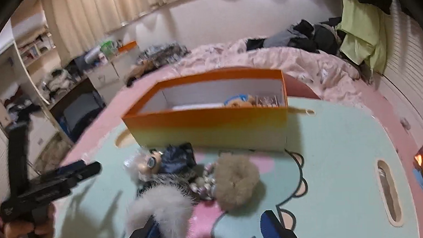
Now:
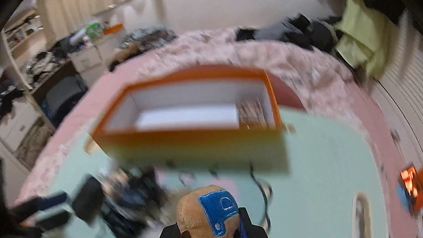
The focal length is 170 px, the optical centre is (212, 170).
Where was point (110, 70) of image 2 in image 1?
[127, 85]
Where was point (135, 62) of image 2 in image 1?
[152, 77]
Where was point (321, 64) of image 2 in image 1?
[328, 64]
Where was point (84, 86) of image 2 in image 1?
[102, 102]
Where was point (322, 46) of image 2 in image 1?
[327, 48]
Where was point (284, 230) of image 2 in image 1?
[319, 191]
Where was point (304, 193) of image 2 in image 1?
[331, 161]
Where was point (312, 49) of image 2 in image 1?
[318, 52]
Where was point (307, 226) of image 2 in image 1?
[339, 188]
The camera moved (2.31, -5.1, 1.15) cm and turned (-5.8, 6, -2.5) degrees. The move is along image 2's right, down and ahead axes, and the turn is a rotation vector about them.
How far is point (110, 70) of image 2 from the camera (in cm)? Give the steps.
Same point in image 1: (127, 85)
Lens distortion: too large to triangulate
Depth by eye ≈ 97.3 cm
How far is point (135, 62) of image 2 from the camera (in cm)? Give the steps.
Same point in image 1: (152, 77)
Lens distortion: too large to triangulate
Depth by eye ≈ 93.7 cm
